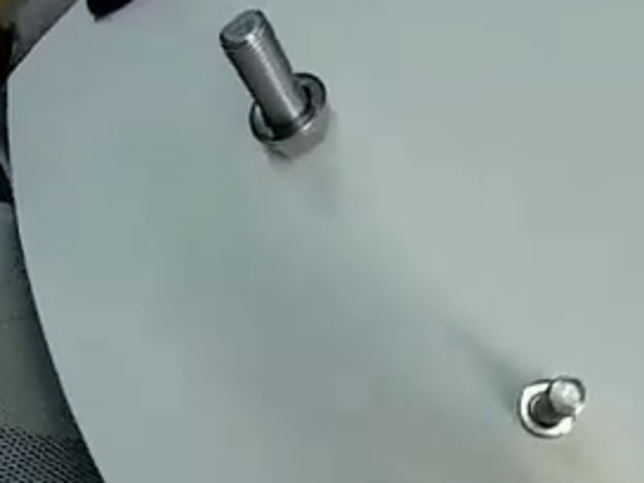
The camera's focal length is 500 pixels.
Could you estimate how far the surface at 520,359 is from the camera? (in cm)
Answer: 16.7 centimetres
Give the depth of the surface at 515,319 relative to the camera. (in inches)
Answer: 6.8 inches
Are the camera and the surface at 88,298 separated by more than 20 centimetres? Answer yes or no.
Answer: Yes
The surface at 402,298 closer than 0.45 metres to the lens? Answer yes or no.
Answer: Yes
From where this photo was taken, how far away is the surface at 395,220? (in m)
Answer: 0.204 metres
